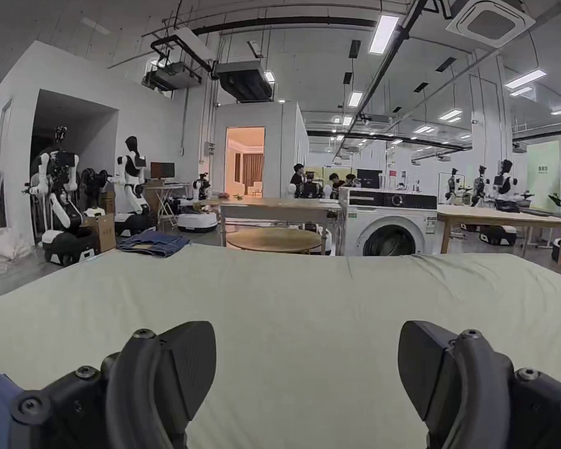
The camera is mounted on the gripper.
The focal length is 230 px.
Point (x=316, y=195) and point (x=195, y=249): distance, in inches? 77.4 in
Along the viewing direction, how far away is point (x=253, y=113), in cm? 609.8 cm
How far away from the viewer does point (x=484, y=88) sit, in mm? 4091 mm
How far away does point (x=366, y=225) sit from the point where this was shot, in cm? 131.8 cm
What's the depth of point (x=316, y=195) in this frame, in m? 2.727 m
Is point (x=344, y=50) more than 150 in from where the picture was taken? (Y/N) Y
